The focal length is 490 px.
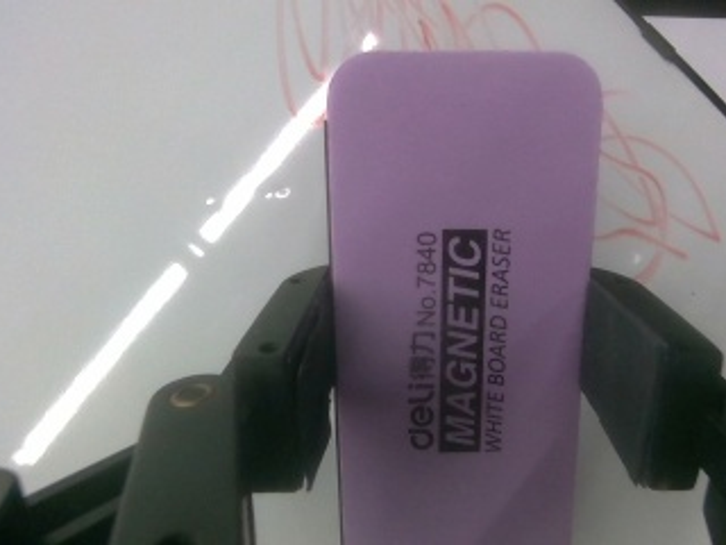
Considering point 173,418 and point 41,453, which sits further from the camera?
point 41,453

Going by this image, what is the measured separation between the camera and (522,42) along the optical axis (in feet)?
0.477

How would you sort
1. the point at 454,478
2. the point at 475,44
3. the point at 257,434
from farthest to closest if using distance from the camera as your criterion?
the point at 475,44
the point at 454,478
the point at 257,434

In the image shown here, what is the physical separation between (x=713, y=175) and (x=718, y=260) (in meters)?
0.027

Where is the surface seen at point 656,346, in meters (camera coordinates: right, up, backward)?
(0.042, -0.010, -0.066)

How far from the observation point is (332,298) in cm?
9.5

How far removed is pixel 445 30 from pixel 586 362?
10.9 centimetres

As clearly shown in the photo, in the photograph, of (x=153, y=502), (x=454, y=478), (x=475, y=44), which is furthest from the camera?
(x=475, y=44)

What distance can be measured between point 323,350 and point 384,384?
15 millimetres

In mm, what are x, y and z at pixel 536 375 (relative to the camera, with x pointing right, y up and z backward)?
(32, -19, -89)

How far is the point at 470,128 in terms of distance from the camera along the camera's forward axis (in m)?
0.084

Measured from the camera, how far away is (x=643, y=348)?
6.9 cm

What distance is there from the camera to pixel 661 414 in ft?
0.212

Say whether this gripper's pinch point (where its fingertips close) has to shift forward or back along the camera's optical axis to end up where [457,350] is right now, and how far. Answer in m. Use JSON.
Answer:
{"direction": "back", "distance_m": 0.022}

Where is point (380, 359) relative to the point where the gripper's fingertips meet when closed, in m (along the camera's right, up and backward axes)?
(-0.017, -0.009, 0.020)

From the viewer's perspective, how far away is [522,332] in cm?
8.8

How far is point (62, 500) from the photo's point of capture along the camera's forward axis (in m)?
0.065

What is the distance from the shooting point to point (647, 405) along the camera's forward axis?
0.066 m

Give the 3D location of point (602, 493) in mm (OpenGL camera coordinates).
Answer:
(69, -64, -135)

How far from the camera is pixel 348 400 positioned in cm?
9.4

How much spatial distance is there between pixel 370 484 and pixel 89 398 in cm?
10.1

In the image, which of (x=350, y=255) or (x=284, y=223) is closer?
(x=350, y=255)

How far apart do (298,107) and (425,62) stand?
0.251 feet

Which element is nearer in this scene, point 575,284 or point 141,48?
point 575,284

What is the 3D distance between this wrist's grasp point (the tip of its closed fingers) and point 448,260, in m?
0.027

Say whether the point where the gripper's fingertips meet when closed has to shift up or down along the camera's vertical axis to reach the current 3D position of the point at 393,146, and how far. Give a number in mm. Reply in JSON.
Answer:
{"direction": "up", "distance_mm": 29}
